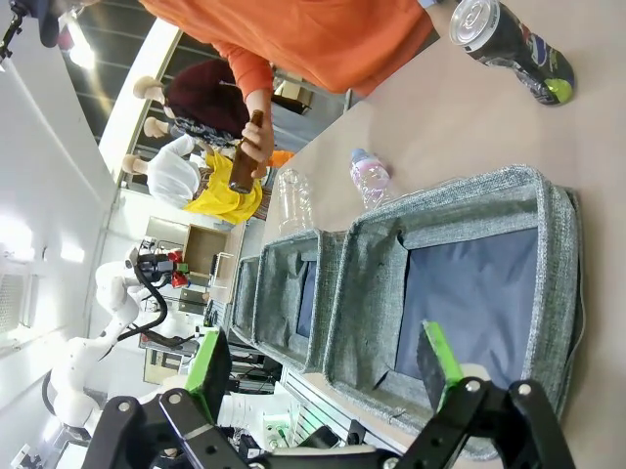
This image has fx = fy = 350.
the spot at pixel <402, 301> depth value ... 442 mm
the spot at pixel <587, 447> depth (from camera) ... 178 mm
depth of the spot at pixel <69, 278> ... 3810 mm
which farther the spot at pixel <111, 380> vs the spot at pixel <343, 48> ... The spot at pixel <111, 380>
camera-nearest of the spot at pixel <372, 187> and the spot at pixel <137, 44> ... The spot at pixel <372, 187>
